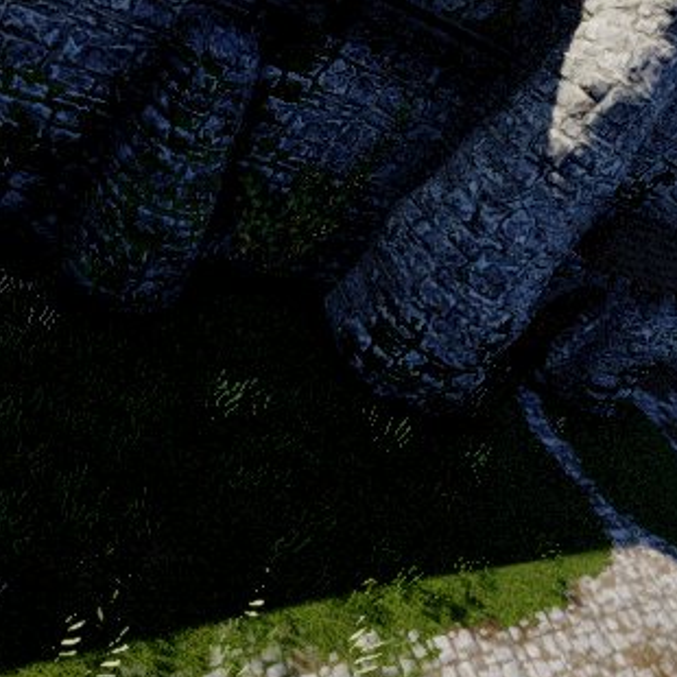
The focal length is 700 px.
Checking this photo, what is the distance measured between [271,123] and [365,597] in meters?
9.17

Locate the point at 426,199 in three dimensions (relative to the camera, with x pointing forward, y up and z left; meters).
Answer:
(15.90, 3.34, -2.04)

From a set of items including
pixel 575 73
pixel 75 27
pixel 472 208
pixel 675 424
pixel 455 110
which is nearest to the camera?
pixel 75 27

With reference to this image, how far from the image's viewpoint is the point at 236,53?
39.6ft

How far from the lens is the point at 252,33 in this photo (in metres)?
12.6

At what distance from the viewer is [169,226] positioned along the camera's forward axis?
13.2 meters

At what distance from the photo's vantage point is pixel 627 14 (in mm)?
12944

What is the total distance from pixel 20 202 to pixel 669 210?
15341 millimetres

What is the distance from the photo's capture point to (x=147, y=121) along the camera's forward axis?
1239 cm

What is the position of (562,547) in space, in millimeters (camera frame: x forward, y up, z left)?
(16843, -4406, -4990)

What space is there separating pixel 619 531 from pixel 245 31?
593 inches

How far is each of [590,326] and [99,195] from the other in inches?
562

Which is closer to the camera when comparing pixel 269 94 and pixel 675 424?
pixel 269 94

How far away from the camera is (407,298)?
16.2m

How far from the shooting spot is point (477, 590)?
14.2m

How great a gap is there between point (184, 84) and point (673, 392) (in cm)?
2396

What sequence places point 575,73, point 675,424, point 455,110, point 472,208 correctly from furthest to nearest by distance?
point 675,424 → point 455,110 → point 472,208 → point 575,73

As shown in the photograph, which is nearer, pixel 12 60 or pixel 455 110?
pixel 12 60

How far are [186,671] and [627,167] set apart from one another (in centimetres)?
1231

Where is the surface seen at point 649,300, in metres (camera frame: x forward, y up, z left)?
(20.74, 1.33, -9.13)

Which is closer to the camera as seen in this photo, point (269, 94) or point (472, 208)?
point (269, 94)

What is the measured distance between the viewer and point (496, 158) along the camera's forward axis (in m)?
14.7

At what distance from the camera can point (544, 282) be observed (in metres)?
16.3
